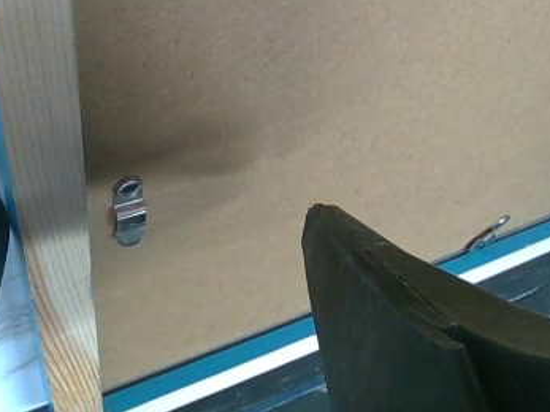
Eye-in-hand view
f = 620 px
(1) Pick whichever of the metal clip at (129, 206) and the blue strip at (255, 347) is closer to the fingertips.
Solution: The metal clip.
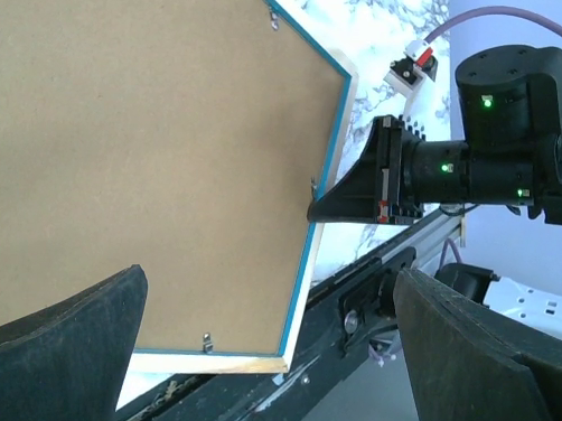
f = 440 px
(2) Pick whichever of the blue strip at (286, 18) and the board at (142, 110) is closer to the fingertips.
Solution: The board.
